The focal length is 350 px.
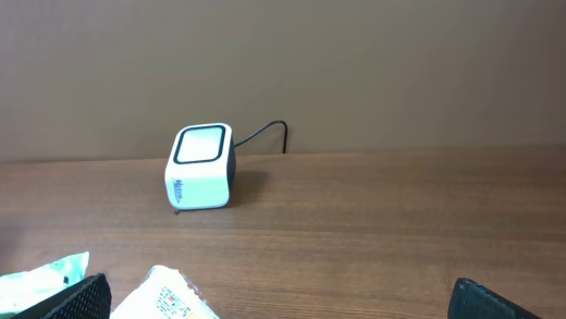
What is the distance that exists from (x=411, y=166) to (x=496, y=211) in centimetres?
14.9

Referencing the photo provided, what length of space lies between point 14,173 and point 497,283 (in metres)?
0.855

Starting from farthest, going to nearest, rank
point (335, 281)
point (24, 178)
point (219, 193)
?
point (24, 178), point (219, 193), point (335, 281)

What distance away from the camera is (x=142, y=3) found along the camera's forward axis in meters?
0.570

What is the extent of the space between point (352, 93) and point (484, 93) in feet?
0.657

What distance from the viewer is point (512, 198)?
43.9cm

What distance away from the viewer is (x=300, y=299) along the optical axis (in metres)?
0.331

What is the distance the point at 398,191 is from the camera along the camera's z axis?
1.593ft

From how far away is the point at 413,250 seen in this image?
37.5cm

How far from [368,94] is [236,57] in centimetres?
22.3

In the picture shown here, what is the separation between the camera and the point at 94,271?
0.402m

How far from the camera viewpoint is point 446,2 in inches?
19.53

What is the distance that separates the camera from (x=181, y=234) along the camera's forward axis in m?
0.452

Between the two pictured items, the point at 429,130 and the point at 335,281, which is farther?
the point at 429,130

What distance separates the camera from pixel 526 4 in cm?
48.1

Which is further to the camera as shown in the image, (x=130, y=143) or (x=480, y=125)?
(x=130, y=143)

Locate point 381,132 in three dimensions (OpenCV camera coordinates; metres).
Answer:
(0.166, -0.046, 0.598)

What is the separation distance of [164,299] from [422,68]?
0.483 m

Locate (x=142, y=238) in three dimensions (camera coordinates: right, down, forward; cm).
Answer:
(-18.2, 10.3, 45.1)

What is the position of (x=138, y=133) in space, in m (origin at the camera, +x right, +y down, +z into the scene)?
(-0.280, -0.050, 0.684)

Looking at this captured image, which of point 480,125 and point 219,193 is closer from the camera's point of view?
point 219,193

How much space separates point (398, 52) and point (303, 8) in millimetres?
159

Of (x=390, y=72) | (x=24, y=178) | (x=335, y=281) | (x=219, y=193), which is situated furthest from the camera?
(x=24, y=178)
